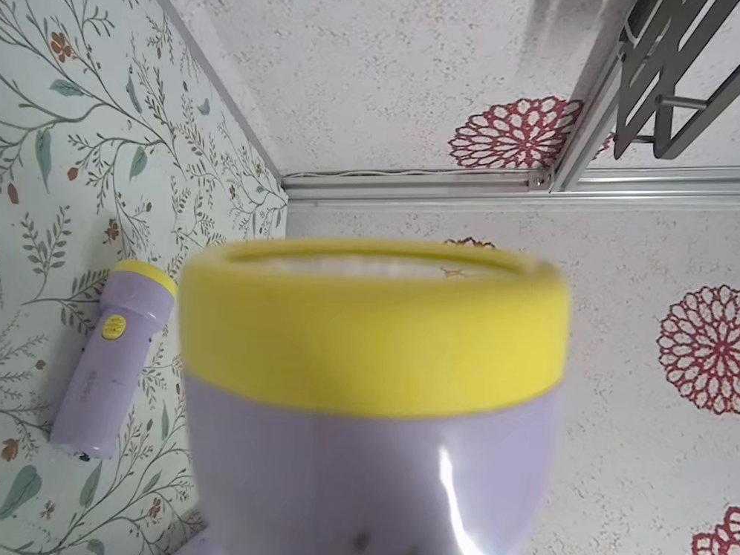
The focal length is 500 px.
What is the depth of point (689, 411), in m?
0.685
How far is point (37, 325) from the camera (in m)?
0.280
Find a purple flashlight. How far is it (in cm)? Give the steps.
Location: (140, 293)
Edges: (74, 451), (151, 265)
Span in pixels = sqrt((151 - 74)^2 + (451 - 265)^2) = 201 px
True span: about 11.7 cm
Depth = focal length * true span / span in pixels = 500 * 11.7 / 201 = 29.1 cm
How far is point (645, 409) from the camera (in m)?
0.696
